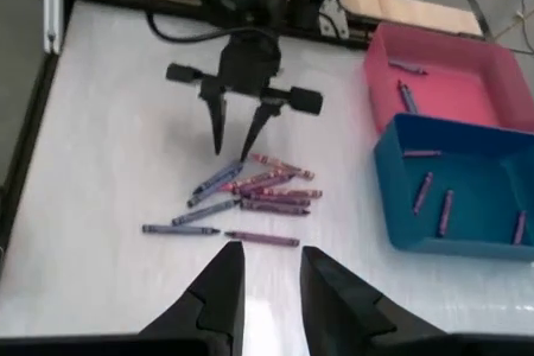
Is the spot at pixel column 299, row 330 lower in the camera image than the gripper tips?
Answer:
Yes.
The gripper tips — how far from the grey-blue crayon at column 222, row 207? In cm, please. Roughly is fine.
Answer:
Measured at the fingertips, my distance to the grey-blue crayon at column 222, row 207 is 37 cm.
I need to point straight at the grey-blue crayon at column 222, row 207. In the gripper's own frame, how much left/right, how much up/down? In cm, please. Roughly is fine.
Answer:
To center the grey-blue crayon at column 222, row 207 on the tool axis, the gripper moves 3 cm left and 12 cm down.
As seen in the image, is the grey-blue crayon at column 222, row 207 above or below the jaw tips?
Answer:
In the image, the grey-blue crayon at column 222, row 207 is above the jaw tips.
